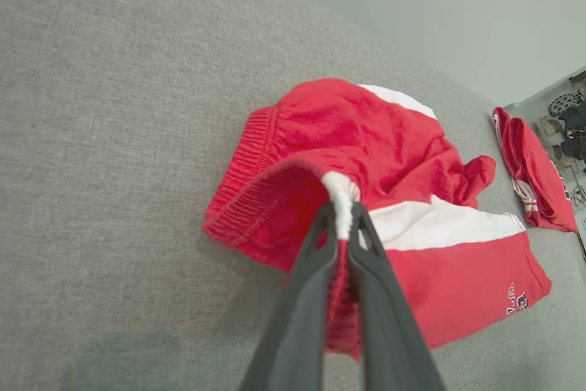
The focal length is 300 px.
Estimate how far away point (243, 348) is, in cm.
15.8
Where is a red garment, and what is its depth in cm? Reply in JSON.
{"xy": [364, 134], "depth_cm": 22.6}
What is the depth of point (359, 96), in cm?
22.5
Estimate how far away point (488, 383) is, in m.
0.269
